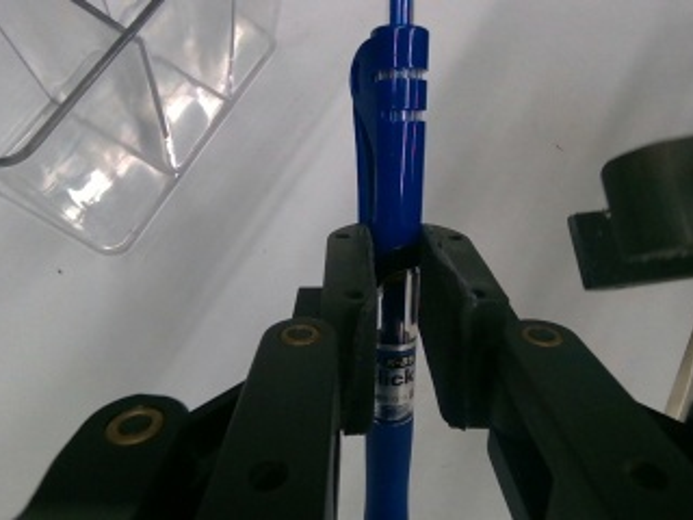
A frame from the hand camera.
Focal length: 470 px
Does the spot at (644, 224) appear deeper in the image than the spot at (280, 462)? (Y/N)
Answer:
Y
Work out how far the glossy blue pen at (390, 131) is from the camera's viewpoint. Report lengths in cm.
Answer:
about 9.3 cm
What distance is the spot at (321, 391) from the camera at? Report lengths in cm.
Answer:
about 6.2 cm
